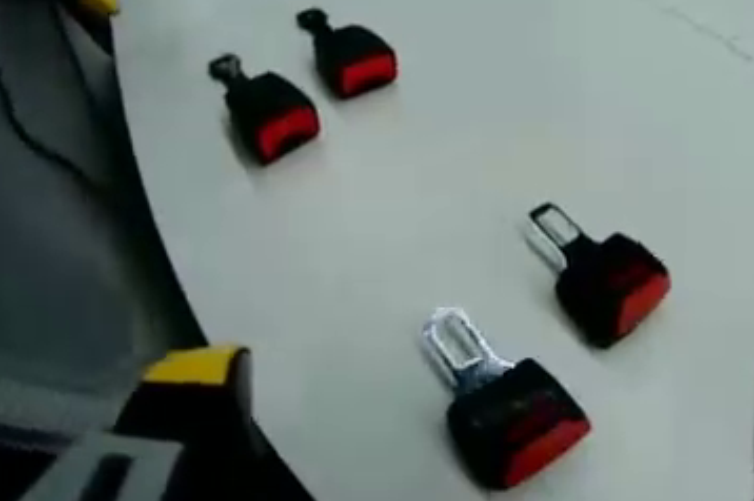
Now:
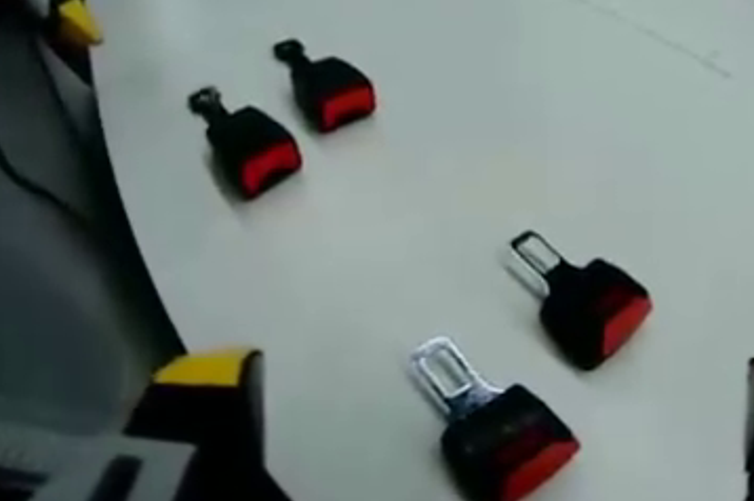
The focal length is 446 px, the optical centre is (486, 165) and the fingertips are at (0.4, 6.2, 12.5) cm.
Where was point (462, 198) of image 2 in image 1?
[481, 169]
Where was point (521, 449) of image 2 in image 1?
[530, 426]
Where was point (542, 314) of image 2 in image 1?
[558, 288]
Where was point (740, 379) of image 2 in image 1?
[752, 377]
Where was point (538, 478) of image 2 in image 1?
[545, 458]
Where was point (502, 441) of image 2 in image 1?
[511, 417]
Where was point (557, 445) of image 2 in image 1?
[567, 424]
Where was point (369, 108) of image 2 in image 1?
[390, 76]
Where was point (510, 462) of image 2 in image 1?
[518, 439]
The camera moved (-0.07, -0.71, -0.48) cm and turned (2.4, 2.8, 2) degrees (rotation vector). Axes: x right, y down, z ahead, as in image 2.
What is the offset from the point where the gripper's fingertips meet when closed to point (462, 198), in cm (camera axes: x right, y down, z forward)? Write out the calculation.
In image 1: (481, 169)
Lens distortion: small
Without the rotation = (481, 169) rotated by (-2.4, -2.8, -2) degrees = (460, 188)
Shift in y = 188 - 198 = -10 px
Pixels from centre = 188 - 165 = 23 px
Depth = (focal length × move down - pixels from centre × move ahead) / shift = (446 × (-0.71) - 23 × (-0.48)) / (-10) = (-316.66 - (-11.04)) / (-10) = -305.62 / (-10) = 30.6 cm
Right of the camera = (x - centre x) × depth / focal length = (462 - 486) × 30.6 / 446 = -1.6 cm
Down from the camera = (y - centre y) × depth / focal length = (198 - 165) × 30.6 / 446 = 2.3 cm
From the fingertips = (right, down, depth) - fingertips = (-1.6, 2.3, 30.6) - (0.4, 6.2, 12.5) = (-2.0, -3.9, 18.1) cm
If I closed now, would that point be between the fingertips? no
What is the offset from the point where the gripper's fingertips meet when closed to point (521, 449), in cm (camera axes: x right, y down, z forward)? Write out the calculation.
In image 1: (530, 426)
Lens distortion: too large to triangulate
Estimated depth ≈ 16.6 cm
Right of the camera ≈ 1.5 cm
Down from the camera ≈ 12.4 cm
From the fingertips = (right, down, depth) - fingertips = (1.5, 12.4, 16.6) - (0.4, 6.2, 12.5) = (1.1, 6.2, 4.1) cm
If I closed now, would that point be between the fingertips? no
